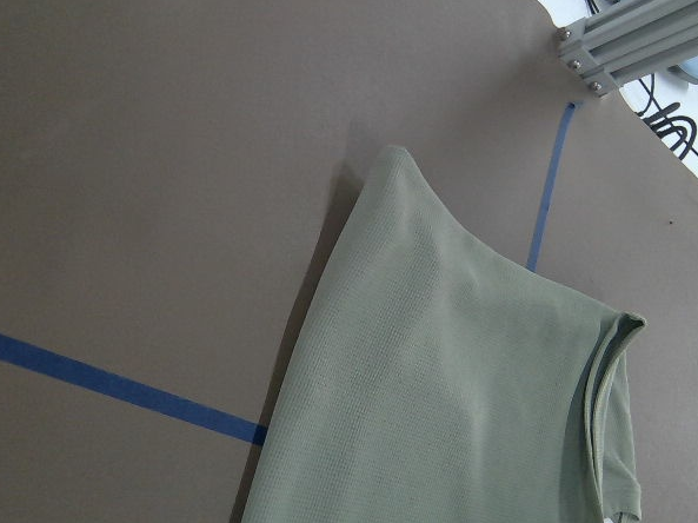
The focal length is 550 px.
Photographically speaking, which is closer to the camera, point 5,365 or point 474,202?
point 5,365

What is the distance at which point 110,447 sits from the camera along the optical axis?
249mm

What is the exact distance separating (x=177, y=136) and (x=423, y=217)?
0.532ft

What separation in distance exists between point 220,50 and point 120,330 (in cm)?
16.0

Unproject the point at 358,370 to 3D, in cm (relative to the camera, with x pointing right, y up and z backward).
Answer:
(0.6, -6.4, -32.2)

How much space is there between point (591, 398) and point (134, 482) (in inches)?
13.99

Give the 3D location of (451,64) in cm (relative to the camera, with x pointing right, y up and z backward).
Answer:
(7.6, 14.6, -40.5)

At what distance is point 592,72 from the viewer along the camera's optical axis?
48.4cm

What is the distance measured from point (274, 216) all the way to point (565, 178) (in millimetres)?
281

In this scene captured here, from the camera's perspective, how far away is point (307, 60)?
335 millimetres

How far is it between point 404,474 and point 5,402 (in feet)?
0.714

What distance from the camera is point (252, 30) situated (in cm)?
31.6

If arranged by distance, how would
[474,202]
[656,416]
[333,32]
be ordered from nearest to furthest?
[333,32] < [474,202] < [656,416]

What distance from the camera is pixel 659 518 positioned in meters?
0.493

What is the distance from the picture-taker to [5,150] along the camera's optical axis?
0.239 metres

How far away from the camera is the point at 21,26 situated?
9.81 inches

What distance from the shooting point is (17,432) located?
0.230 meters

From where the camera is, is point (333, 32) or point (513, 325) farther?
point (513, 325)

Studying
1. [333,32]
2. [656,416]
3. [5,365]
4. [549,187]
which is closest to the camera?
[5,365]

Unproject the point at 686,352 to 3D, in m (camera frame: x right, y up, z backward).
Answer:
(0.342, -0.093, -0.553)

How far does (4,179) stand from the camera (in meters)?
0.237

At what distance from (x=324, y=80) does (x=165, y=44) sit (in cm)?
9.7

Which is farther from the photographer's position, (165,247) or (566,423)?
(566,423)
